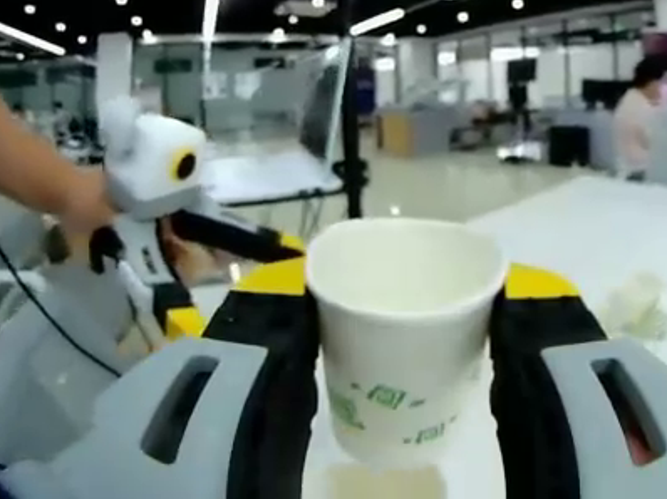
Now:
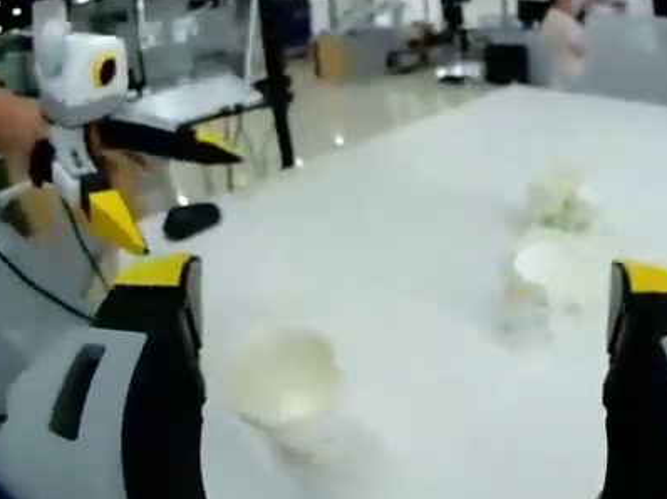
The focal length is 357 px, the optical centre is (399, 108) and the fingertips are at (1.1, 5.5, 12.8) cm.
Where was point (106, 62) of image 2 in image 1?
[185, 158]
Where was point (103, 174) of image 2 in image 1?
[176, 277]
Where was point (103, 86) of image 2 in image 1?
[180, 180]
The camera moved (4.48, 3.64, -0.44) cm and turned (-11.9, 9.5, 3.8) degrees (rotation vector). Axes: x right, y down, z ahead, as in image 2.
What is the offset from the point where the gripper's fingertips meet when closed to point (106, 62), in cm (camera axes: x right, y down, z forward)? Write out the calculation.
Same point in image 1: (185, 158)
Lens distortion: too large to triangulate
Estimated depth ≈ 20.5 cm
Right of the camera ≈ -22.8 cm
Down from the camera ≈ -3.5 cm
Offset = (right, down, depth) − fingertips = (-22.8, -3.5, 20.5) − (1.1, 5.5, 12.8) = (-23.9, -9.0, 7.7) cm
Between the fingers? no
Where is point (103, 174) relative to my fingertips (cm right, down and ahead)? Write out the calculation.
Same point in image 1: (176, 277)
Lens distortion: too large to triangulate
Estimated depth ≈ 17.1 cm
Right of the camera ≈ -19.6 cm
Down from the camera ≈ 4.4 cm
Offset = (right, down, depth) − fingertips = (-19.6, 4.4, 17.1) − (1.1, 5.5, 12.8) = (-20.7, -1.1, 4.3) cm
Between the fingers? no
